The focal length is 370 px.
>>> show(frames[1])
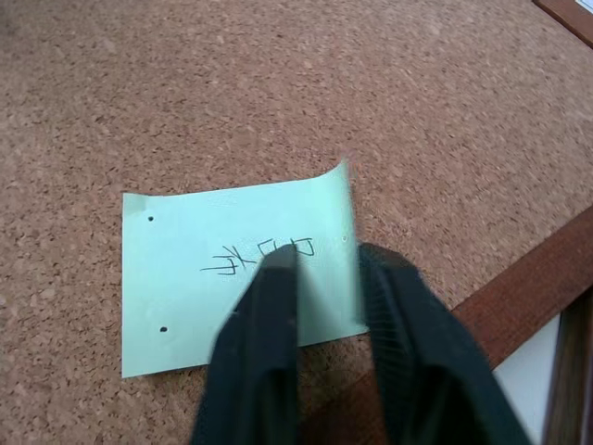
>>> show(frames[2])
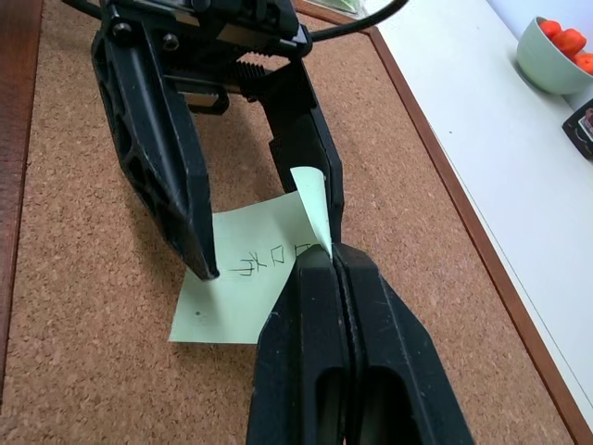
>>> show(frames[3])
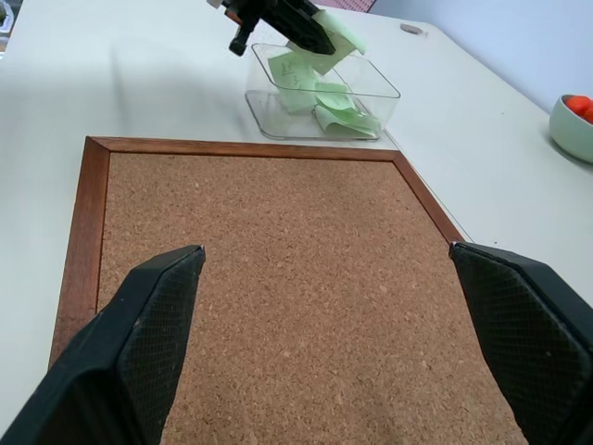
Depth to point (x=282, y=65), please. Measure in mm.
378
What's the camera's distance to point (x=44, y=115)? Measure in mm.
295
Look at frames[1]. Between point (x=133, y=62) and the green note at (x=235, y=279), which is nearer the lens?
green note at (x=235, y=279)
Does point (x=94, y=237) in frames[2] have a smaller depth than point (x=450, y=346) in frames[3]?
Yes.
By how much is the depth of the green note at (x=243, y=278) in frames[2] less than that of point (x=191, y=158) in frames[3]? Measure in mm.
177
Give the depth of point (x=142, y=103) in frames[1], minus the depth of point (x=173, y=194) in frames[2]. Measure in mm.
21
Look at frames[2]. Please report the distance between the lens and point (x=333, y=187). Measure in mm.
143
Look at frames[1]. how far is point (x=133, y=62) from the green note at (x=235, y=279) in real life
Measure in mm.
91
